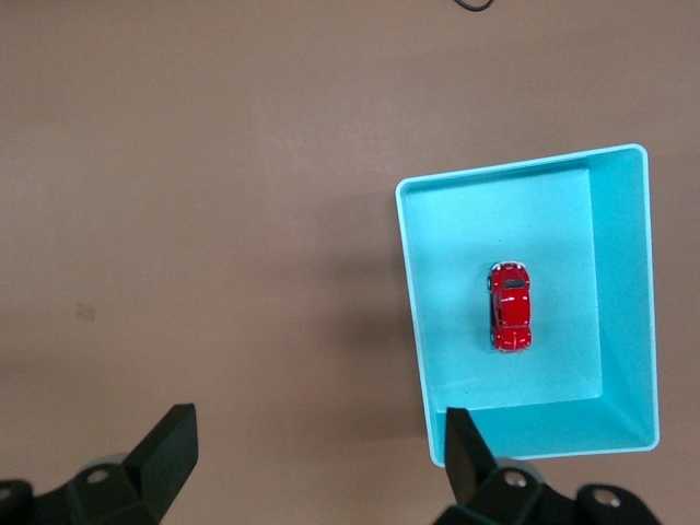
- Which object, the box seen at (626,306) or point (263,288), has more distance to the camera?
- Point (263,288)
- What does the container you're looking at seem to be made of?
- The container seems to be made of plastic.
- How far off is the toy seen at (510,306) from whoever took this picture? Round it.
- 19 inches
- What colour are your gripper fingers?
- My gripper fingers are black.
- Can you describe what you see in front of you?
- I'm looking down at a plain brownish surface with a light blue tray on the right side, and a small red toy car sits inside it. My two gripper fingers reach in from the bottom of the view, and a bit of dark cable shows at the top edge.
